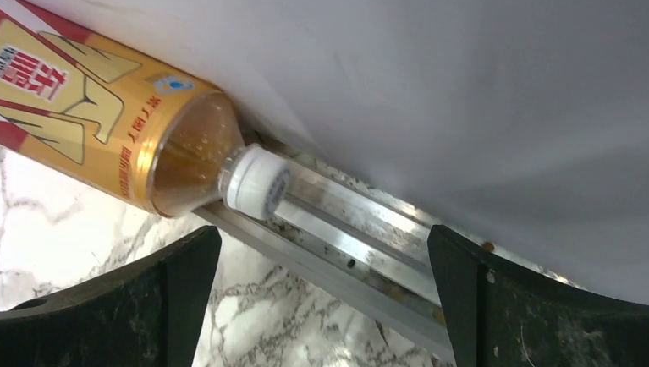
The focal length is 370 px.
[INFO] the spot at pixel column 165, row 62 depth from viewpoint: 15.9 centimeters.
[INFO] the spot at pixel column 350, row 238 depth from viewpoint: 18.8 centimeters.
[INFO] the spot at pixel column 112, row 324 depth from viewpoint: 8.1 centimeters.
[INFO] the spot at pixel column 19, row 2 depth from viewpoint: 17.0 centimeters.
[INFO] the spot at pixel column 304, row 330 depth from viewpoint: 17.0 centimeters.
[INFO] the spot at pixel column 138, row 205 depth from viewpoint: 15.8 centimeters.
